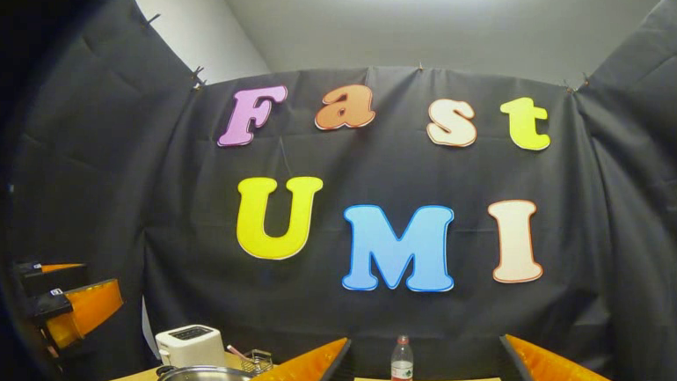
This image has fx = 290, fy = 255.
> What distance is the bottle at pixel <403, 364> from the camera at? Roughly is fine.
Roughly 59 cm.
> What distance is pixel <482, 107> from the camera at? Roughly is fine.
Roughly 96 cm.
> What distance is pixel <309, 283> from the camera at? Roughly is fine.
Roughly 87 cm.
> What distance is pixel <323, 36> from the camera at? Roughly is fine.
Roughly 229 cm.
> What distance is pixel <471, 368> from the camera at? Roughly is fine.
Roughly 63 cm.
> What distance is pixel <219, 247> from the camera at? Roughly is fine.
Roughly 100 cm.
